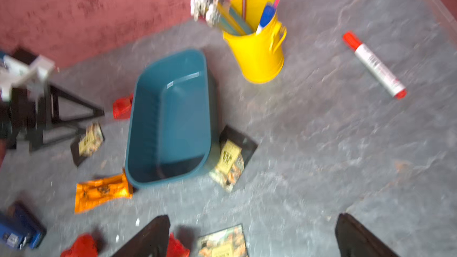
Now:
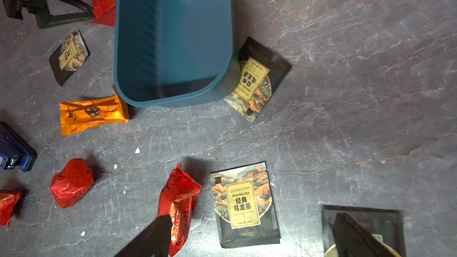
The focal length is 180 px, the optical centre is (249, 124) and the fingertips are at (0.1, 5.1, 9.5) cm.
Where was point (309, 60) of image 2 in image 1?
[270, 141]
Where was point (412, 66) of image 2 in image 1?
[339, 142]
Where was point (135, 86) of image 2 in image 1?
[140, 168]
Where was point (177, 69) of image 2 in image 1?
[173, 150]
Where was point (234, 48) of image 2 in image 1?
[213, 135]
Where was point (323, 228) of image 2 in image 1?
out of view
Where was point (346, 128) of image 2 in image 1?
[300, 192]
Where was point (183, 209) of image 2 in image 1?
out of view
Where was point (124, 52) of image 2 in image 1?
[134, 144]
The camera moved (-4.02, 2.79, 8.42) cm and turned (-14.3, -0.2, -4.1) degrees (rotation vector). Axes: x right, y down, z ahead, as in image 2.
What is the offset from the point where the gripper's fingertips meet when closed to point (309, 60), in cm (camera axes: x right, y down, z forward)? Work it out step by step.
Match in image 1: (270, 141)
Lens distortion: small
With the camera's turn undone = (270, 141) rotated by (14.3, 0.2, 4.1) degrees = (271, 97)
Parallax in x = 271 - 309 = -38 px
Pixels from centre = 271 - 249 = 22 px
Depth = (focal length × move right - pixels from centre × move ahead) / parallax = (180 × (-4.02) - 22 × 8.42) / (-38) = (-723.6 - 185.24) / (-38) = -908.84 / (-38) = 23.9 cm
Right of the camera ≈ 8.0 cm
Down from the camera ≈ -7.9 cm
From the fingertips = (right, down, depth) - fingertips = (8.0, -7.9, 23.9) - (0.1, 5.1, 9.5) = (7.9, -13.0, 14.4) cm
Between the fingers? no
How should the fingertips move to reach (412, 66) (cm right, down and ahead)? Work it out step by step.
Match in image 1: (339, 142)
Lens distortion: small
With the camera's turn undone = (339, 142) rotated by (14.3, 0.2, 4.1) degrees = (340, 103)
Parallax in x = 340 - 412 = -72 px
Pixels from centre = 340 - 249 = 91 px
Depth = (focal length × move right - pixels from centre × move ahead) / parallax = (180 × (-4.02) - 91 × 8.42) / (-72) = (-723.6 - 766.22) / (-72) = -1489.82 / (-72) = 20.7 cm
Right of the camera ≈ 18.9 cm
Down from the camera ≈ -6.2 cm
From the fingertips = (right, down, depth) - fingertips = (18.9, -6.2, 20.7) - (0.1, 5.1, 9.5) = (18.8, -11.3, 11.2) cm
Between the fingers? no
